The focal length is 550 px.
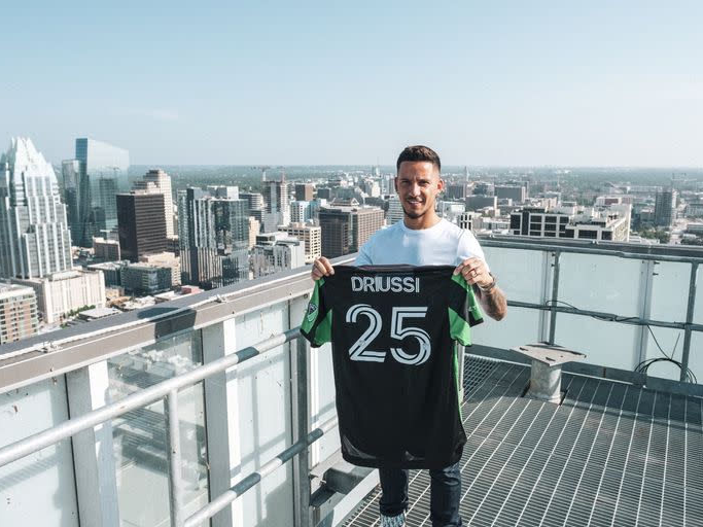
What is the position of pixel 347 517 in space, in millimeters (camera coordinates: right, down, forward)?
(-19, 1209, 2602)

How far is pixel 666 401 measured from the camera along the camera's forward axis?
389 cm

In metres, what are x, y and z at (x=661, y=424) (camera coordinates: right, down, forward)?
(2.01, 1.05, 3.51)

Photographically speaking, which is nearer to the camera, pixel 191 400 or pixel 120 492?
pixel 120 492

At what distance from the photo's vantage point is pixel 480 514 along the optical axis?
2.60 metres

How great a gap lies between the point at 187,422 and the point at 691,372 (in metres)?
3.73

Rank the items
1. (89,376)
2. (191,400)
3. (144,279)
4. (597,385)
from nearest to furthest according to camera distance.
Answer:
(89,376) < (191,400) < (597,385) < (144,279)

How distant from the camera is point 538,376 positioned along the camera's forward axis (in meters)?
3.93

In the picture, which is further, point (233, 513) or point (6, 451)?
point (233, 513)

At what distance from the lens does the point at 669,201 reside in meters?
67.6

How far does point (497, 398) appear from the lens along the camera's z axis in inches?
155

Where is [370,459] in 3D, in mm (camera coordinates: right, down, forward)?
(66, 693, 1927)

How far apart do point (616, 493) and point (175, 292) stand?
233 ft

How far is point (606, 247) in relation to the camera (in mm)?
4513

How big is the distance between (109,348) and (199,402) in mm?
704

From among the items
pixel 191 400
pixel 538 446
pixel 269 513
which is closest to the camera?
pixel 191 400

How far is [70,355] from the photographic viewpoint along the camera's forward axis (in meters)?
1.49

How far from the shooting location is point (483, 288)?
6.01ft

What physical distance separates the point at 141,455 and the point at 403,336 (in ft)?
3.26

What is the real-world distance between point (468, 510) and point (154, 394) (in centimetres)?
187

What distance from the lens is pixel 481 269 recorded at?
5.67 ft

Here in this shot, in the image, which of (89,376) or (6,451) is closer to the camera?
(6,451)

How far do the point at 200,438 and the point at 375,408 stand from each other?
827 millimetres
